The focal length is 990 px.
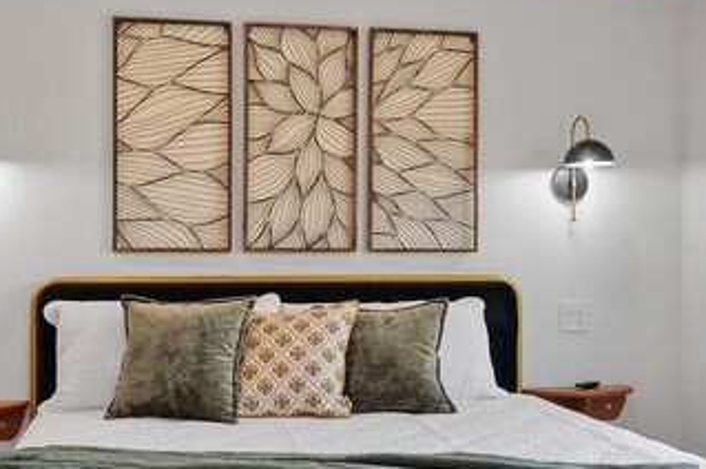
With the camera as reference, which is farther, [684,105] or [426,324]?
[684,105]

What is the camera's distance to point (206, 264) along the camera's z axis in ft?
13.3

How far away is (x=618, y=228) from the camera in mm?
4408

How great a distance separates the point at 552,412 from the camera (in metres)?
3.39

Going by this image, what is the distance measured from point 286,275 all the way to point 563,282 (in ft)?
4.00

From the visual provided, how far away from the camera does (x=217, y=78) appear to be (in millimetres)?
4077

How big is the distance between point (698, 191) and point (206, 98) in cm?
215

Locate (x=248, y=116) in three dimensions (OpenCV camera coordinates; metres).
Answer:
(-0.42, -0.48, 4.10)

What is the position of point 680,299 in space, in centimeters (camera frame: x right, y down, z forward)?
(147, 29, 446)

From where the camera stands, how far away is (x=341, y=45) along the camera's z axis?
13.8 ft

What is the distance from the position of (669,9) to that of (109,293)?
2732 millimetres

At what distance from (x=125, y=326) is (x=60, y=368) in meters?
0.28

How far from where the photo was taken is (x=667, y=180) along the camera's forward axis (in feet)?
14.7

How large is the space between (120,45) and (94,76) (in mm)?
162

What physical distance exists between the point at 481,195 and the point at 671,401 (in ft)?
4.20

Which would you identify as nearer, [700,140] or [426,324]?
[426,324]

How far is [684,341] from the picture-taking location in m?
4.43

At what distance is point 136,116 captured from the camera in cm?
399

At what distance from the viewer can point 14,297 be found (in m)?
3.89

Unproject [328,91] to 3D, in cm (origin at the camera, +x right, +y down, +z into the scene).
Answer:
(-10, -59, 417)
